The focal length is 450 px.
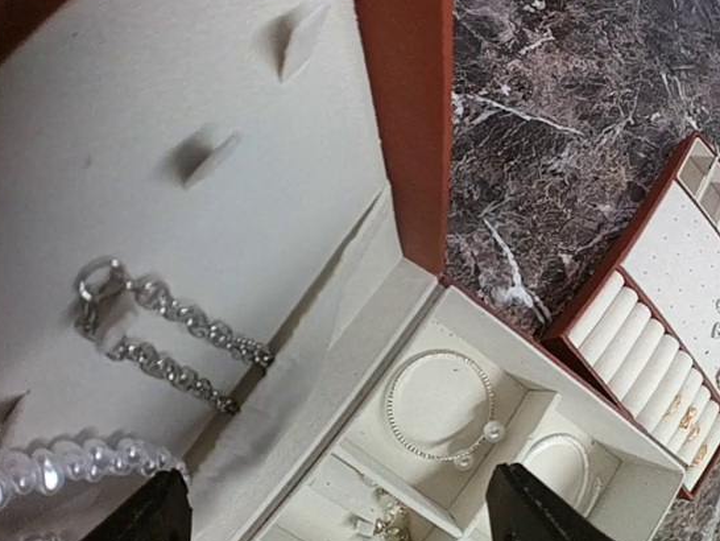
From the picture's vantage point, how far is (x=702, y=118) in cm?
30.2

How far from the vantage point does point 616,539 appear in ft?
0.61

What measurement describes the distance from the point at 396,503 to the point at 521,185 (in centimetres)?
19.8

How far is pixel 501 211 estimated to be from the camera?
10.32 inches

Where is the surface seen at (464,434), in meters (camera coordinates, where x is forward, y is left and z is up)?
(0.226, -0.056, -0.087)

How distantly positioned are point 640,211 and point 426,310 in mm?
185

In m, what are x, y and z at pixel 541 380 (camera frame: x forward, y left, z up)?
(0.207, -0.089, -0.054)

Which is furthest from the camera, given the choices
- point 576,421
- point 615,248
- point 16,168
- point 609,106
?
point 609,106

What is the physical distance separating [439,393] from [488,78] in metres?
0.21

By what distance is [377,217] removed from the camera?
0.464 ft

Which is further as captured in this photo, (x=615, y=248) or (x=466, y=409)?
(x=615, y=248)

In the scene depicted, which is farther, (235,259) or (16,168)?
(235,259)

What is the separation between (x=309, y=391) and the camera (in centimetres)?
16.0

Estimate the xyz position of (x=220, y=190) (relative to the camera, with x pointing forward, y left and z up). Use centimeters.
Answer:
(7.6, 2.4, 1.4)

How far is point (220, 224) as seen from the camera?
0.267 ft

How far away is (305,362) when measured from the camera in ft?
0.48

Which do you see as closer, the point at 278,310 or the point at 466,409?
the point at 278,310

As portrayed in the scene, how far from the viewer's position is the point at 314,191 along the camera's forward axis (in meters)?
0.10

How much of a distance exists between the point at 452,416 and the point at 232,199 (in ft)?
0.61

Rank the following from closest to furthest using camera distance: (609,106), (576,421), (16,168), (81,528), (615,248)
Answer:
1. (16,168)
2. (81,528)
3. (576,421)
4. (615,248)
5. (609,106)

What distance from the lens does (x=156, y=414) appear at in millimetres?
94

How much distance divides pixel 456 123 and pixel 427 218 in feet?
0.50

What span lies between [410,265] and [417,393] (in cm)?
7.8
